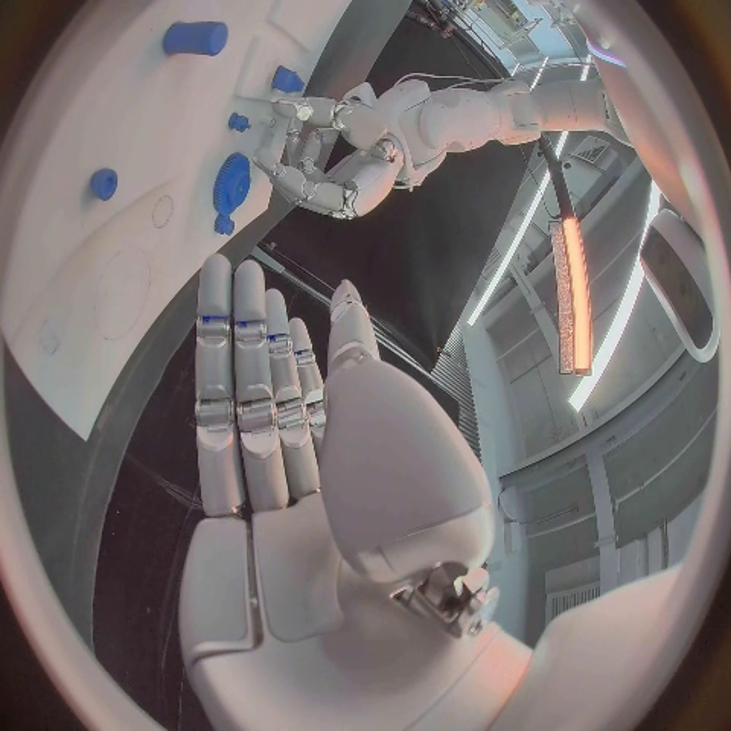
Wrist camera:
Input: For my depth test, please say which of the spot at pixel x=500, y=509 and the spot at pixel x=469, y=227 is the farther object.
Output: That's the spot at pixel x=500, y=509.
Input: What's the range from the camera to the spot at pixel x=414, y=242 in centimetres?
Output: The depth is 108 cm.
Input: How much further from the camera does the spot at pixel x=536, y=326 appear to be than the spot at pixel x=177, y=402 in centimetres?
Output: By about 159 cm.
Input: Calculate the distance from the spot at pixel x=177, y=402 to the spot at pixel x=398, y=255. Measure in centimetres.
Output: Around 121 cm, point to point.
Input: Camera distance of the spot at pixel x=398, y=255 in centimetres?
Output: Looks like 110 cm.
